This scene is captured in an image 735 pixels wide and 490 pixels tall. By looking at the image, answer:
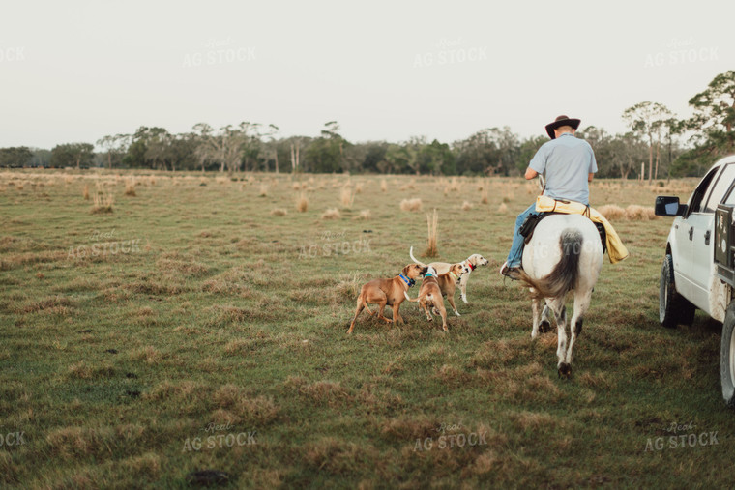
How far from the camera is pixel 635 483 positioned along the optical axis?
3.41 m

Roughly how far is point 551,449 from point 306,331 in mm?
3855

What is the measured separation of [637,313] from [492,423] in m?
4.59

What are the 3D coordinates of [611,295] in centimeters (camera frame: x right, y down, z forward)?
(433, 89, 888)

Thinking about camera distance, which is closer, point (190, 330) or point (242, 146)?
point (190, 330)

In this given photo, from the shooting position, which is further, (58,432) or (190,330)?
(190,330)

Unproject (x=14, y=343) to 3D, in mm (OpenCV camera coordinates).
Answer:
(-4484, 1255, 6375)

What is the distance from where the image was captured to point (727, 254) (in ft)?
14.1

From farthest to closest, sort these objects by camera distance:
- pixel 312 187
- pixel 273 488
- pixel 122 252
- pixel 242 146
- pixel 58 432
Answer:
pixel 242 146 → pixel 312 187 → pixel 122 252 → pixel 58 432 → pixel 273 488

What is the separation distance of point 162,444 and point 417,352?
3.07m

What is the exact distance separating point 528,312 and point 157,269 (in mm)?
7581

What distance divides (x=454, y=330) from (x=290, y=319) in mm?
2434

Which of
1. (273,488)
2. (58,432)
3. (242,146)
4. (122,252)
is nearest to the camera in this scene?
(273,488)

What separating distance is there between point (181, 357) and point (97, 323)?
220 cm

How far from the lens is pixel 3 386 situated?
507 centimetres

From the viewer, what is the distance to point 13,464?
12.1 ft

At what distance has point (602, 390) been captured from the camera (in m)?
4.94

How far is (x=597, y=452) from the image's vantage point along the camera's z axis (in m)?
3.81

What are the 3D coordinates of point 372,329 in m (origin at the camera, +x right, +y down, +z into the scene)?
(0.07, 1.17, 7.00)

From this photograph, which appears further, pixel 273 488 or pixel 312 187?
pixel 312 187

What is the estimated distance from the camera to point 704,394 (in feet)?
15.9

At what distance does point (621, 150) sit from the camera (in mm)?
61938

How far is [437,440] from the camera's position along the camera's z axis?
12.8 feet
